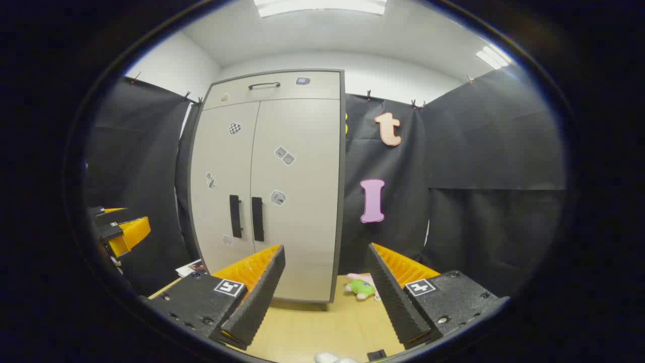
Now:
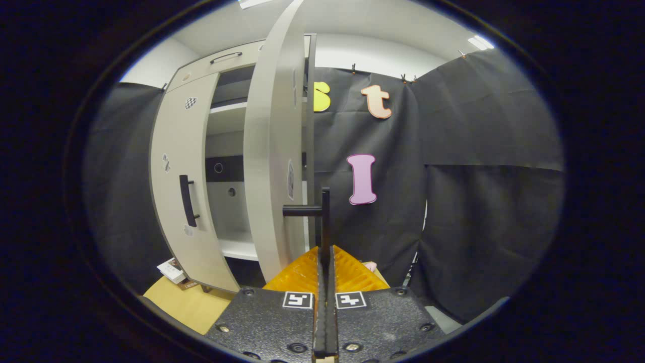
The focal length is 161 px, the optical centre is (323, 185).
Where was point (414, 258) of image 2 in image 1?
hidden
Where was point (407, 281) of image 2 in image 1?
hidden
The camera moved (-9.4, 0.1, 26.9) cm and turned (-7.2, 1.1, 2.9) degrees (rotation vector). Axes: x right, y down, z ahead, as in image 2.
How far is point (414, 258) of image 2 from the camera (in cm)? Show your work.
Same point in image 1: hidden, so can't triangulate
Depth by eye ~ 66.6 cm
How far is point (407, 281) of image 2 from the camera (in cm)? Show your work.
Same point in image 1: hidden, so can't triangulate
Depth by eye ~ 66.6 cm
